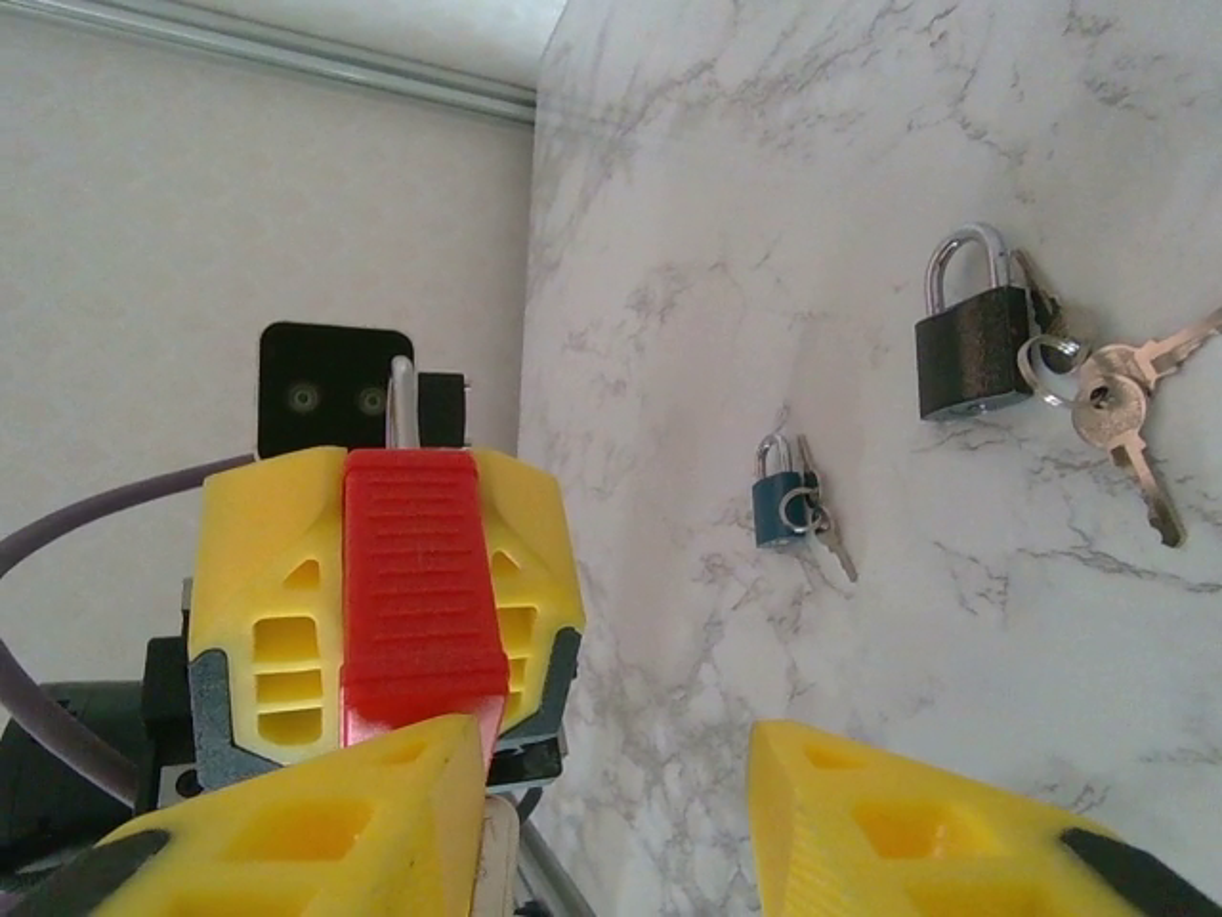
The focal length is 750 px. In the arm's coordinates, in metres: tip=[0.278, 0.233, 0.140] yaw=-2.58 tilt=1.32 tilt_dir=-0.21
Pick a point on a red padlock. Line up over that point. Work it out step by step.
Red padlock: at (405, 575)
Spot straight below the gripper: right of the image
Gap right in the image ≈ -0.011 m
Gap up in the image ≈ 0.022 m
Image right, in the arm's axes = (cos(yaw), sin(yaw)) = (cos(-2.58), sin(-2.58)) = (-0.846, -0.533)
Image up, in the arm's axes = (-sin(yaw), cos(yaw)) = (0.533, -0.846)
Move = gap right × image right + gap up × image up = -0.011 × (-0.846, -0.533) + 0.022 × (0.533, -0.846) = (0.021, -0.013) m
Target = tip + move = (0.278, 0.233) + (0.021, -0.013) = (0.299, 0.220) m
Distance to move = √(0.021² + (-0.013)²) = 0.025 m
Lined up to begin with (within 0.02 m)? 0.025 ≥ 0.02, so no
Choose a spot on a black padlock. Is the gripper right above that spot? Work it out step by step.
Black padlock: at (978, 342)
Spot straight below the gripper: right of the image
Gap right in the image ≈ -0.036 m
Gap up in the image ≈ 0.093 m
Image right, in the arm's axes = (cos(yaw), sin(yaw)) = (cos(-2.58), sin(-2.58)) = (-0.846, -0.533)
Image up, in the arm's axes = (-sin(yaw), cos(yaw)) = (0.533, -0.846)
Move = gap right × image right + gap up × image up = -0.036 × (-0.846, -0.533) + 0.093 × (0.533, -0.846) = (0.080, -0.059) m
Target = tip + move = (0.278, 0.233) + (0.080, -0.059) = (0.358, 0.174) m
Distance to move = √(0.080² + (-0.059)²) = 0.099 m
Lined up (within 0.02 m)? 0.099 ≥ 0.02, so no
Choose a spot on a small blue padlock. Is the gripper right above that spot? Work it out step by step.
Small blue padlock: at (781, 501)
Spot straight below the gripper: right of the image
Gap right in the image ≈ -0.133 m
Gap up in the image ≈ 0.076 m
Image right, in the arm's axes = (cos(yaw), sin(yaw)) = (cos(-2.58), sin(-2.58)) = (-0.846, -0.533)
Image up, in the arm's axes = (-sin(yaw), cos(yaw)) = (0.533, -0.846)
Move = gap right × image right + gap up × image up = -0.133 × (-0.846, -0.533) + 0.076 × (0.533, -0.846) = (0.153, 0.007) m
Target = tip + move = (0.278, 0.233) + (0.153, 0.007) = (0.431, 0.240) m
Distance to move = √(0.153² + 0.007²) = 0.153 m
Lined up (within 0.02 m)? 0.153 ≥ 0.02, so no
